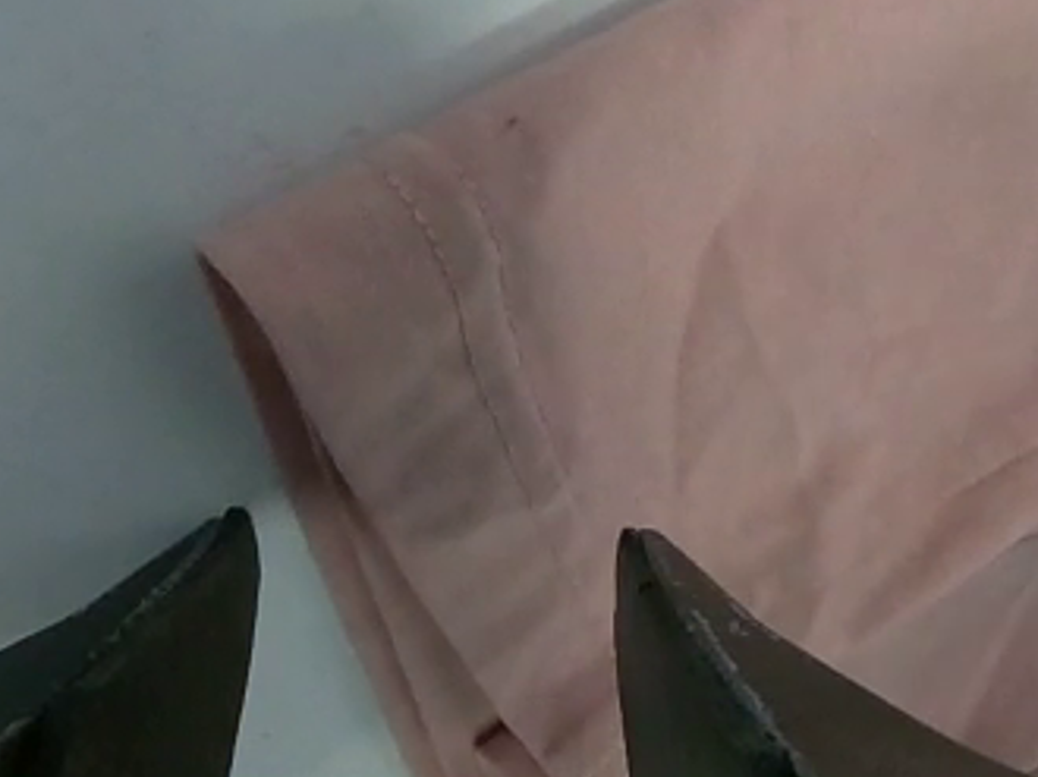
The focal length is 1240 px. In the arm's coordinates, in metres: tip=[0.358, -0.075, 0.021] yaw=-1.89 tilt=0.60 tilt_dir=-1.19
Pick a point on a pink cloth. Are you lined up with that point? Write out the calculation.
Pink cloth: at (998, 268)
Where the gripper would land if it went straight down: (410, 524)
Offset right in the picture ≈ 0.100 m
Offset up in the picture ≈ 0.015 m
Picture right, in the arm's axes = (cos(yaw), sin(yaw)) = (cos(-1.89), sin(-1.89)) = (-0.314, -0.949)
Picture up, in the arm's axes = (-sin(yaw), cos(yaw)) = (0.949, -0.314)
Move = offset right × picture right + offset up × picture up = 0.100 × (-0.314, -0.949) + 0.015 × (0.949, -0.314) = (-0.017, -0.100) m
New position = tip + move = (0.358, -0.075) + (-0.017, -0.100) = (0.341, -0.175) m
Distance to move = √((-0.017)² + (-0.100)²) = 0.101 m
Lined up (within 0.02 m)? 0.101 ≥ 0.02, so no
